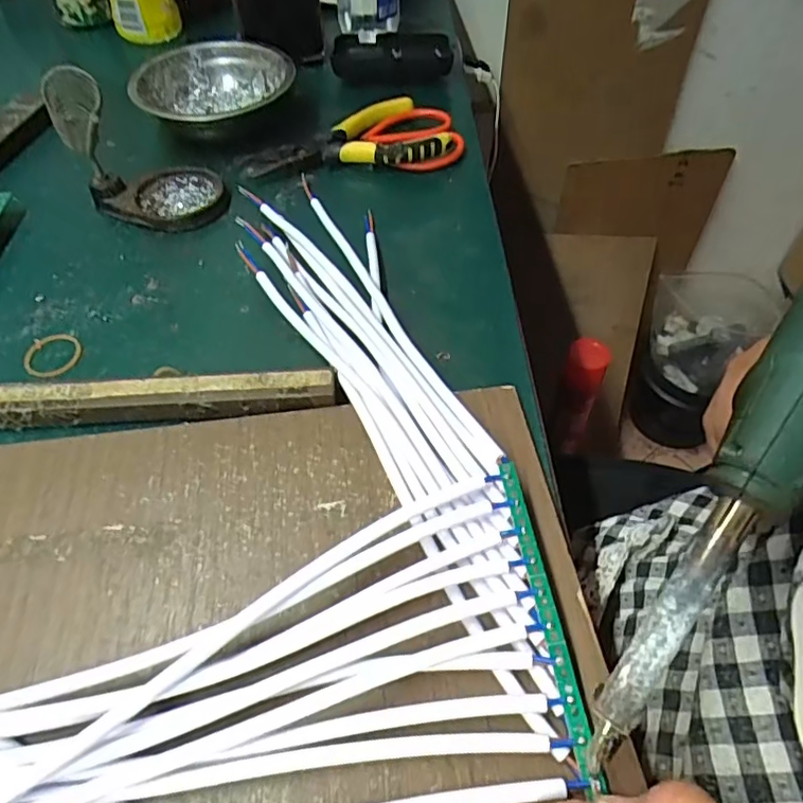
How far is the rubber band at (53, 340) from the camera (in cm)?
34.4
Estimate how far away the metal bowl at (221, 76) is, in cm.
49.1
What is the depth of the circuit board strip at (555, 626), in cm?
23.6
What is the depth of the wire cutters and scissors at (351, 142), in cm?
47.1
